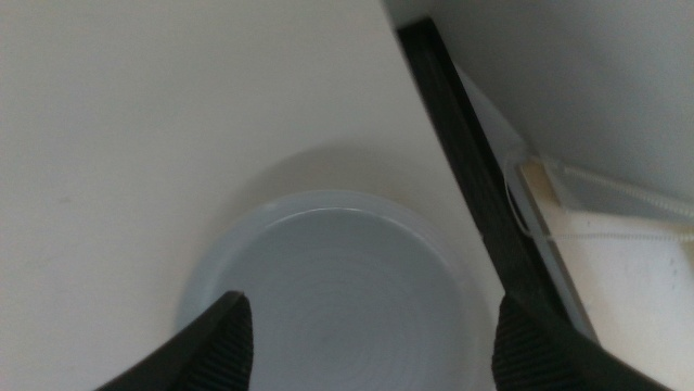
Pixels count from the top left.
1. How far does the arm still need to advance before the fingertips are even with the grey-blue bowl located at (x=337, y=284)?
About 15.6 cm.
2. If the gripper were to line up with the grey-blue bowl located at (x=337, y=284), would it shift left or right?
Left.
